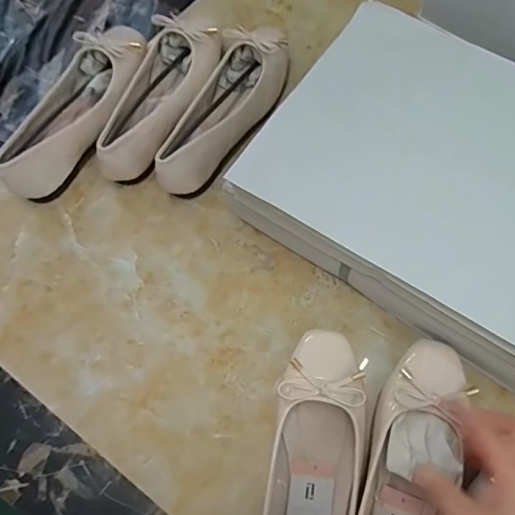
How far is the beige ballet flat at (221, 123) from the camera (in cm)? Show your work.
Endpoints: (273, 29), (179, 197)
Physical size ≈ 22.0 cm
Size in pixels = √((273 - 179)² + (197 - 29)²) = 193 px
Focal length ≈ 440 px
Distance = focal length · physical size / size in pixels = 440 · 22.0 / 193 = 50.2 cm
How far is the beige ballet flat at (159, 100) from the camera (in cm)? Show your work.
Endpoints: (196, 17), (120, 183)
Physical size ≈ 21.1 cm
Size in pixels = √((196 - 120)² + (183 - 17)²) = 183 px
Distance = focal length · physical size / size in pixels = 440 · 21.1 / 183 = 50.7 cm
